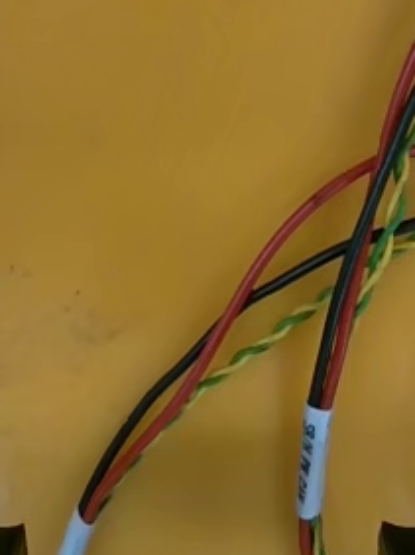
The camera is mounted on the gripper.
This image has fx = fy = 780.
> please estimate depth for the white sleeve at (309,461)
Roughly 0.135 m.
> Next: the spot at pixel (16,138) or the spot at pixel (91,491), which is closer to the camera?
The spot at pixel (16,138).
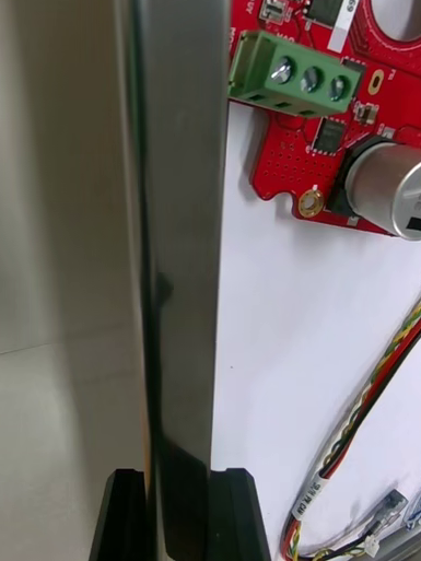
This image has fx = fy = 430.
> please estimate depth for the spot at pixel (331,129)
Roughly 0.113 m.
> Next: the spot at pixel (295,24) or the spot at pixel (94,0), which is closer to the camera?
The spot at pixel (94,0).
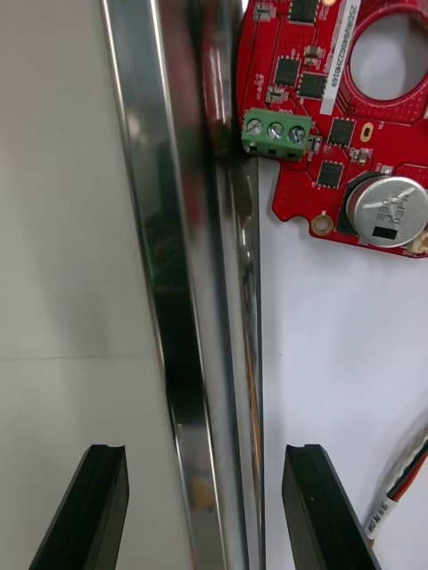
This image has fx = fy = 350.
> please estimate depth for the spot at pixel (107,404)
Roughly 0.133 m.
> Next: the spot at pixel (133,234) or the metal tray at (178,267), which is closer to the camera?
The metal tray at (178,267).
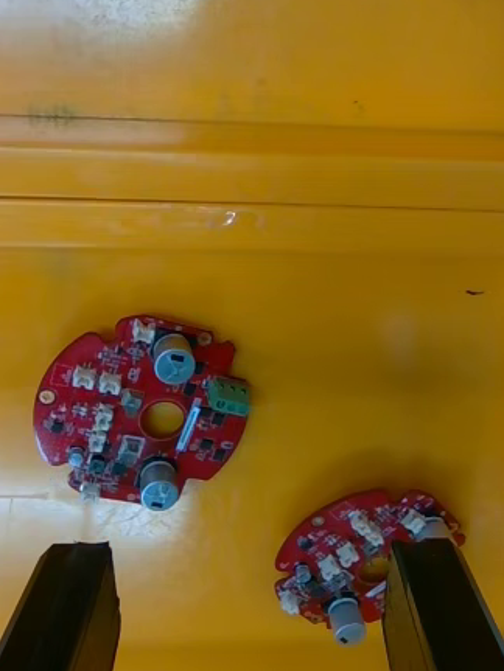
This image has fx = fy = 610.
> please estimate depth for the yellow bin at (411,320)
Roughly 0.269 m.
